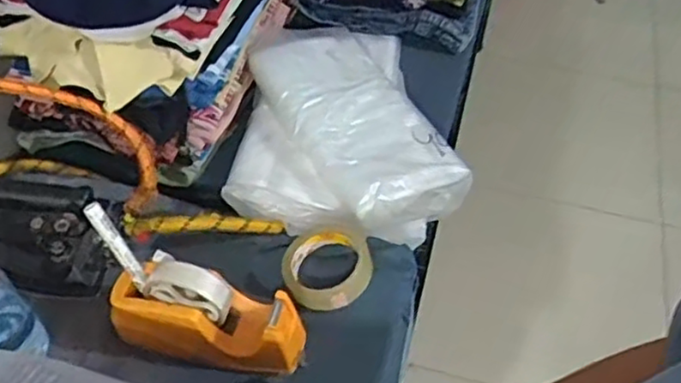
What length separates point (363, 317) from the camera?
29.67 inches

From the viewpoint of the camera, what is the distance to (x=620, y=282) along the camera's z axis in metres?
1.90

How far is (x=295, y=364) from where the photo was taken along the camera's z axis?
0.71 m

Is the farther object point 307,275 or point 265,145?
point 265,145

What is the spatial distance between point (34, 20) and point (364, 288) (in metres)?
0.49

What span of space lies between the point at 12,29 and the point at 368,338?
22.06 inches

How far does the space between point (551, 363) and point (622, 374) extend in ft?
5.03

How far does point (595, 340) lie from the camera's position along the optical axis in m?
1.95

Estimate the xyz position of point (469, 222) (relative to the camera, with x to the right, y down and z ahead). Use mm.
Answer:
(343, 82, 1828)

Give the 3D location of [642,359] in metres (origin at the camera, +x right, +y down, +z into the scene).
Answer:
(0.212, 0.118, 0.483)

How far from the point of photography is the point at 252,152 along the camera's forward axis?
35.30 inches

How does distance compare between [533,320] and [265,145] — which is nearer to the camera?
[265,145]

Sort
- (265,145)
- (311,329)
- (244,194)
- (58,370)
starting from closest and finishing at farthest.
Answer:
(58,370)
(311,329)
(244,194)
(265,145)

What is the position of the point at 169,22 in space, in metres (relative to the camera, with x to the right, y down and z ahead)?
(-0.195, -0.193, 0.783)

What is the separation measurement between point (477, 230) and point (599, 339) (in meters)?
0.49

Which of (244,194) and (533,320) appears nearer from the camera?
(244,194)

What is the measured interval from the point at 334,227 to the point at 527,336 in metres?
1.28

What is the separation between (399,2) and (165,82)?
487 mm

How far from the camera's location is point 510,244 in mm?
1852

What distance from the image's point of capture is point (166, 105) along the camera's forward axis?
836 mm

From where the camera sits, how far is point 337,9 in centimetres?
116.5

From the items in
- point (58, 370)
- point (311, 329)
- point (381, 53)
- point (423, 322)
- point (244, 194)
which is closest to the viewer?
point (58, 370)

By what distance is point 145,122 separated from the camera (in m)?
0.84
